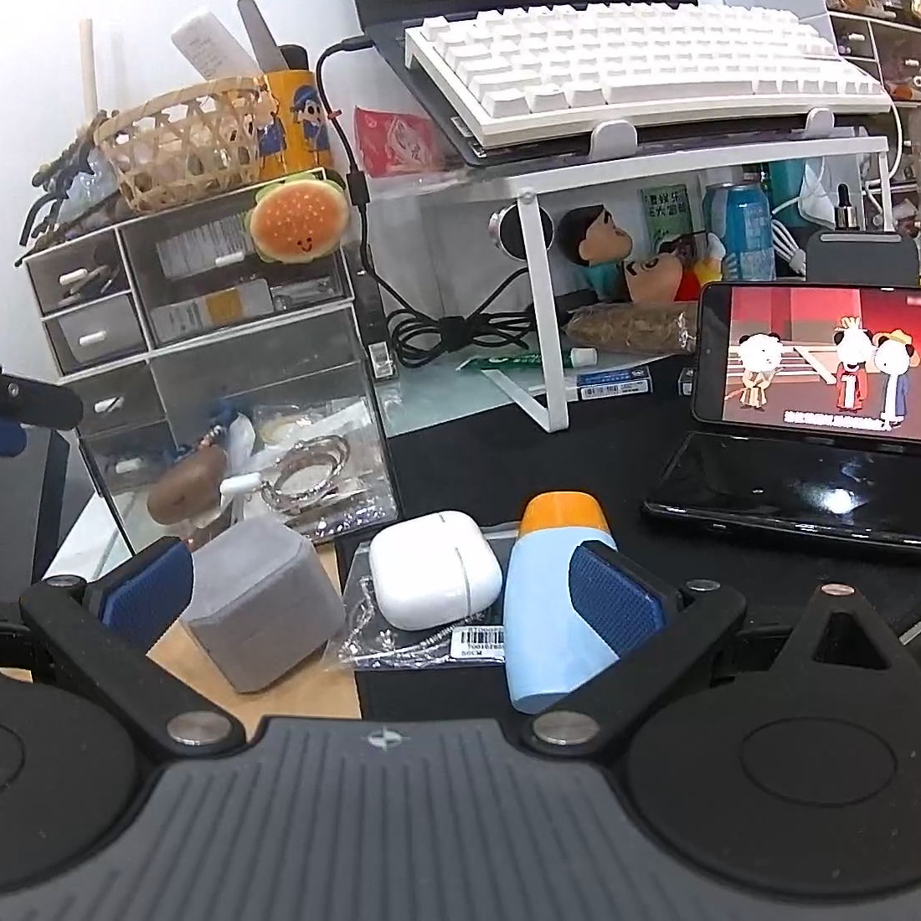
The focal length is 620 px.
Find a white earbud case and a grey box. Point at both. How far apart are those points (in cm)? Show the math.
White earbud case: pixel (436, 578), depth ≈ 20.1 cm
Grey box: pixel (260, 608), depth ≈ 19.5 cm
Offset in the image plane ≈ 5.9 cm
Depth offset = 20.1 − 19.5 = 0.6 cm
Total distance = √(offset in the image plane² + depth offset²) = √(5.9² + 0.6²) = 5.9 cm
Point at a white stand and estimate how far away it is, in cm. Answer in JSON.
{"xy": [645, 168], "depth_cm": 30.2}
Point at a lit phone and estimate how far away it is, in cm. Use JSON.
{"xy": [842, 365], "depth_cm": 22.9}
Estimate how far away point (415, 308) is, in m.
0.558
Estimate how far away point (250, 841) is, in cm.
4.0
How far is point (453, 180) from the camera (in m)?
0.375
